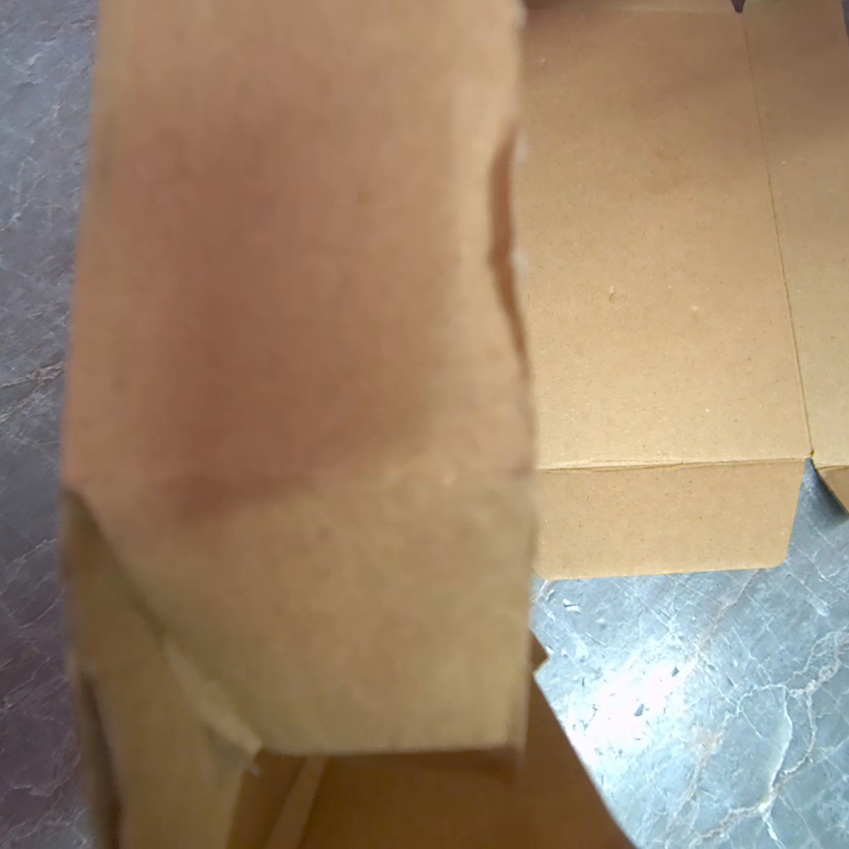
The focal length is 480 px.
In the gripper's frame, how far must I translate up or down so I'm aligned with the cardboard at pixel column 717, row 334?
You'd move 0.031 metres up.
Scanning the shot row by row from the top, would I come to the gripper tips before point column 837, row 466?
No.
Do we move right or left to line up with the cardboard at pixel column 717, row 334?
The answer is right.
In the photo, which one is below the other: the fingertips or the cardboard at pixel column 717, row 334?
The fingertips appear below the cardboard at pixel column 717, row 334 in the photo.
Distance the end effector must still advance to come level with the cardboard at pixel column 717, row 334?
0.124 metres more.
